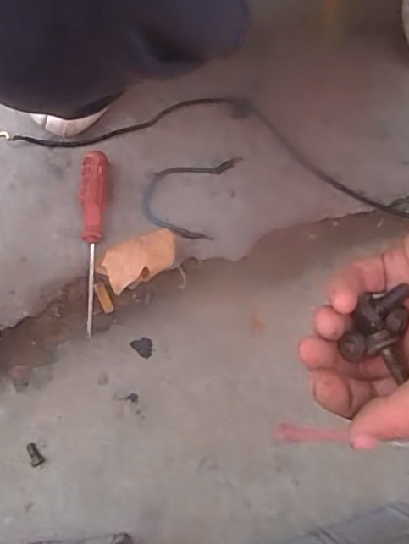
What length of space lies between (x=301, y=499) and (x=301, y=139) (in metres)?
0.349

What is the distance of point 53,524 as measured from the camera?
1.666 feet

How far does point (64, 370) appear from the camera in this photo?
0.539 m

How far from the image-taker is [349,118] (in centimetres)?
57.4

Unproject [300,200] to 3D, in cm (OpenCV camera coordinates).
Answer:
(9.9, -7.4, 55.9)

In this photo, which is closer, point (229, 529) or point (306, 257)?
point (229, 529)

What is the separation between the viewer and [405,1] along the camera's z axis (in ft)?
1.871

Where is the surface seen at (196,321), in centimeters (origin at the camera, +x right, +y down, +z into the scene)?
(-0.8, 4.9, 55.3)

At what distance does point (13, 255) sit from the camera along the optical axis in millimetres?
552

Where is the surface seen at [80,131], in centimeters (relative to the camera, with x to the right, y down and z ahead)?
(-13.2, -15.0, 55.7)

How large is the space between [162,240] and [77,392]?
16.9cm

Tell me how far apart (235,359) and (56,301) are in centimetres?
19.2

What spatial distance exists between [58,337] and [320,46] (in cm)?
42.2

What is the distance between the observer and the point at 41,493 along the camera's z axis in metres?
0.516

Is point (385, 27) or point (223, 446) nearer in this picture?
point (223, 446)

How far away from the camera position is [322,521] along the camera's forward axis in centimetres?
51.8

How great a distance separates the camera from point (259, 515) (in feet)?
1.699

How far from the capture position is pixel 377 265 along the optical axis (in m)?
0.272

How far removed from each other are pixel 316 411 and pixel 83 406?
22.3 centimetres

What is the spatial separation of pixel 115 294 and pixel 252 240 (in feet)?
0.497

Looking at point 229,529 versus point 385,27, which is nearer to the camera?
point 229,529
